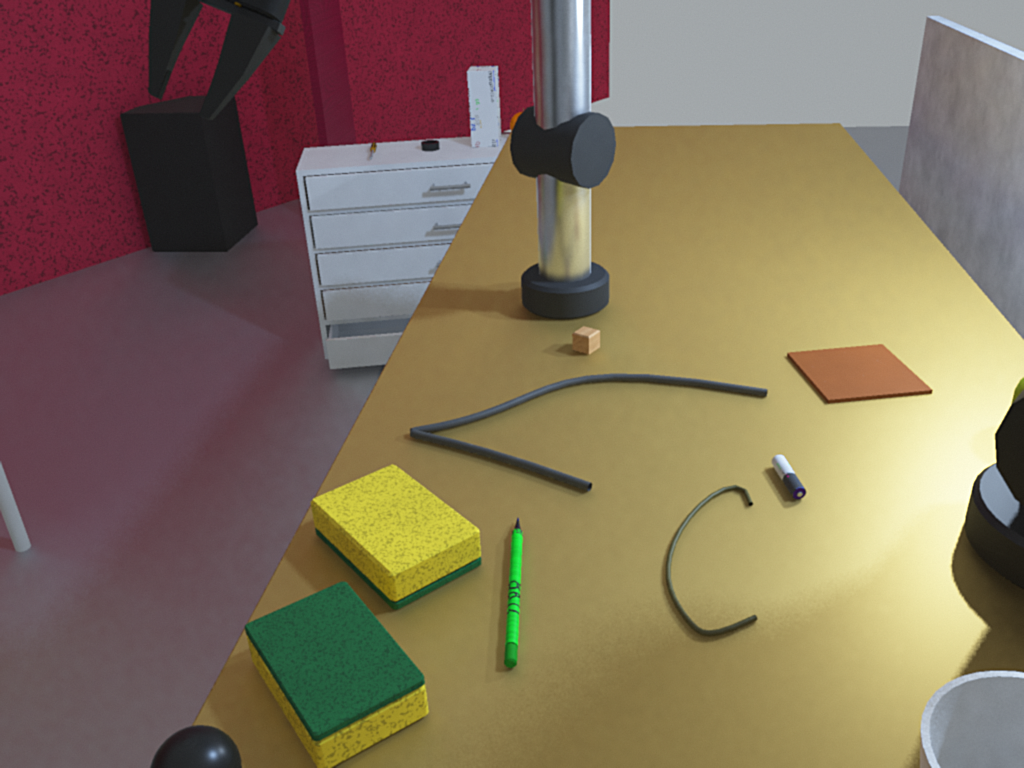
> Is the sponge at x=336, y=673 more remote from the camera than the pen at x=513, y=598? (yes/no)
No.
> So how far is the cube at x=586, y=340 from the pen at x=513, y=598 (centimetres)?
35.6 cm.
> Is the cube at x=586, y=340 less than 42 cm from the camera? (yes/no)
No.
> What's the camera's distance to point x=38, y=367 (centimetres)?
255.9 cm.
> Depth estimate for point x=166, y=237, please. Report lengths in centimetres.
335.0 cm.
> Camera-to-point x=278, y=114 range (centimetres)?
372.9 cm.
